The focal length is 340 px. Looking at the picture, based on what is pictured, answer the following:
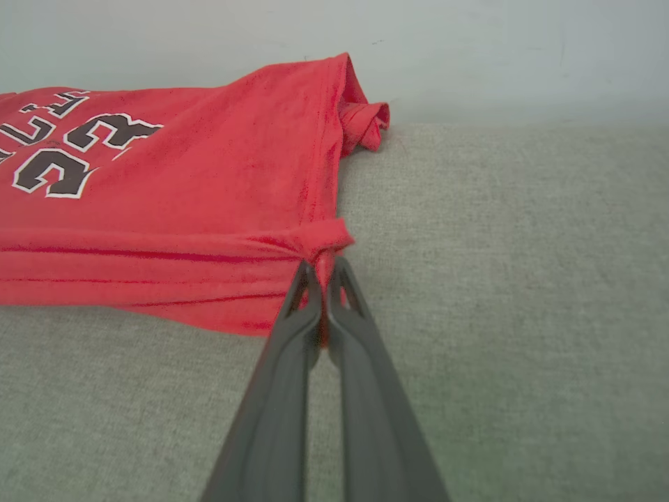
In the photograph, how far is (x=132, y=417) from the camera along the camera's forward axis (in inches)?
5.47

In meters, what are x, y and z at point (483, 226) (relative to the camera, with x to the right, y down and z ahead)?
(0.078, -0.013, 0.179)

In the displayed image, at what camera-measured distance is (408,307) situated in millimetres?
157

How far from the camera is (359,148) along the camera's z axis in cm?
22.4

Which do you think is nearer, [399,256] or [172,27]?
[399,256]

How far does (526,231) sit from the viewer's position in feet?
0.578

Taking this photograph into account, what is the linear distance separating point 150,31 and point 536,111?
15.90 inches

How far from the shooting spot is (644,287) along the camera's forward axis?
15.5 centimetres

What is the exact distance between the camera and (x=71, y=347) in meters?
0.158

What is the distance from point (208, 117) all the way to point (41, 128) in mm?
143

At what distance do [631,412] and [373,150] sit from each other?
18.0cm

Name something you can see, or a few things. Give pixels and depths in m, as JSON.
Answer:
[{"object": "red jersey", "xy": [191, 208], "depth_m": 0.182}]

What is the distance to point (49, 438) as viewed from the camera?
136 mm

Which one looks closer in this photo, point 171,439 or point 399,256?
point 171,439

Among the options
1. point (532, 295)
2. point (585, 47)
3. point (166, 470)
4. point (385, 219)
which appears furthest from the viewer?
point (585, 47)

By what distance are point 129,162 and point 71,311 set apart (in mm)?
96

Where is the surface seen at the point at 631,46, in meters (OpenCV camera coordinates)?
(0.268, -0.184, 0.297)

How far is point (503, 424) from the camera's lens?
13.0 cm
